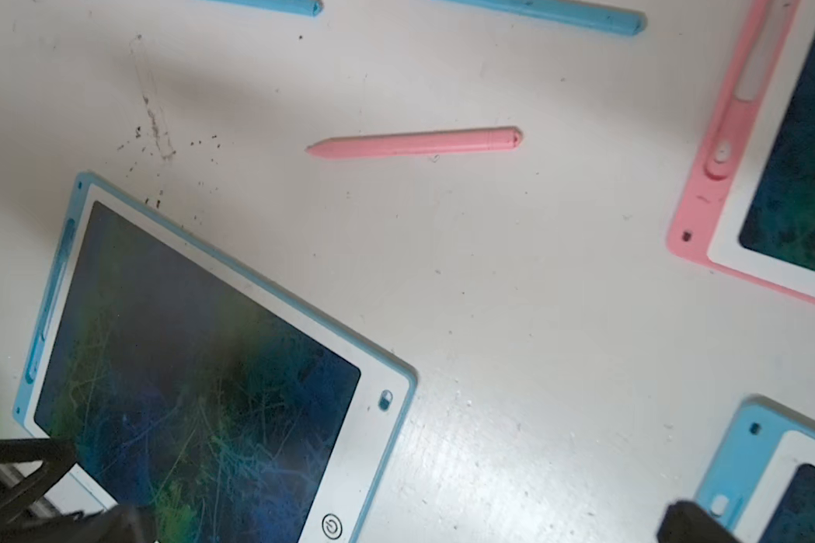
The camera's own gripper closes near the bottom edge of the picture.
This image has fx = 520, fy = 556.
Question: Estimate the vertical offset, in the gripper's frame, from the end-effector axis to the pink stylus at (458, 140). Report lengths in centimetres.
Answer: Up by 1.3 centimeters

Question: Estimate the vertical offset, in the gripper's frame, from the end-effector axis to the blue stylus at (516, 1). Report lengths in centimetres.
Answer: Up by 7.2 centimeters

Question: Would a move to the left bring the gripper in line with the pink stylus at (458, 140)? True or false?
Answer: False

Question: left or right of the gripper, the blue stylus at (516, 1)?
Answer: Right

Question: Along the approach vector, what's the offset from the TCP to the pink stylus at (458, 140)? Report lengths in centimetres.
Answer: 19.6 centimeters

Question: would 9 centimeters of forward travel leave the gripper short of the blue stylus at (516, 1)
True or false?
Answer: True

